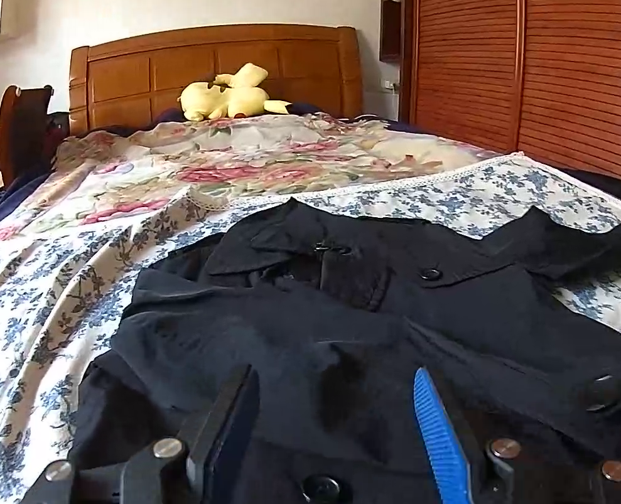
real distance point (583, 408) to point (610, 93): 90.6 centimetres
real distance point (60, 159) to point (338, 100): 134.2 centimetres
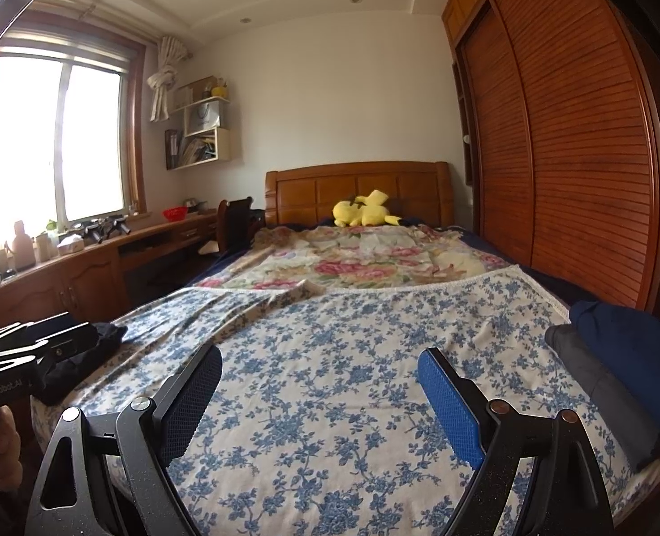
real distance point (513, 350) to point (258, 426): 53.3 centimetres
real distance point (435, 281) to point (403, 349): 44.9 centimetres
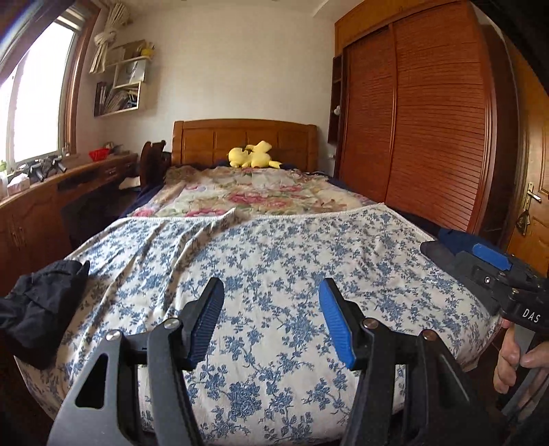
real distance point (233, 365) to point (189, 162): 193.0 centimetres
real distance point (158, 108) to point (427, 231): 240.1 centimetres
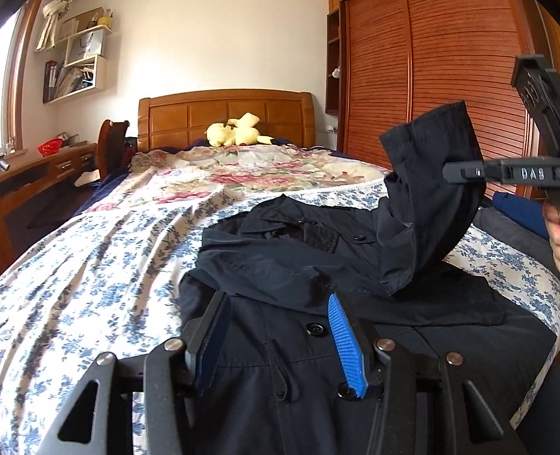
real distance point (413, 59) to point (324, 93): 117.3 centimetres
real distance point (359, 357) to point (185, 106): 201.5 centimetres
